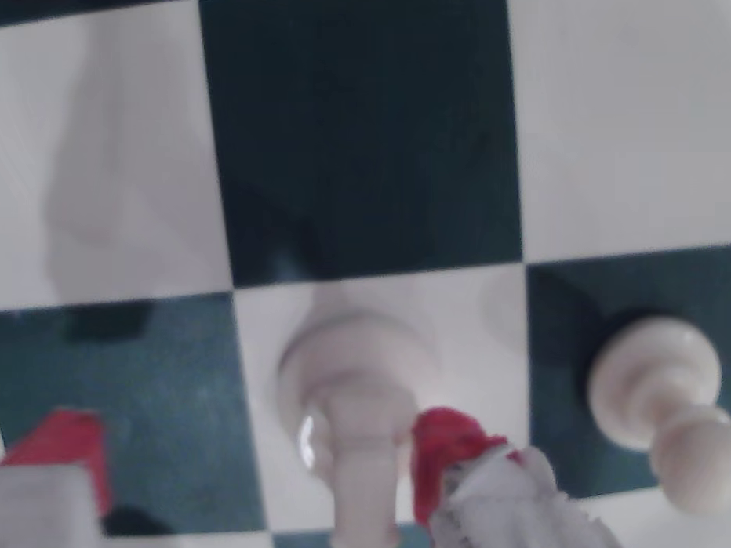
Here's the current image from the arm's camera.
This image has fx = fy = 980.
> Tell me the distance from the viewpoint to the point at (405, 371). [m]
0.13
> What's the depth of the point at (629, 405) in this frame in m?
0.12
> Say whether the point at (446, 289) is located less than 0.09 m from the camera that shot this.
no
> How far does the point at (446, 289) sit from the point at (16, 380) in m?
0.06
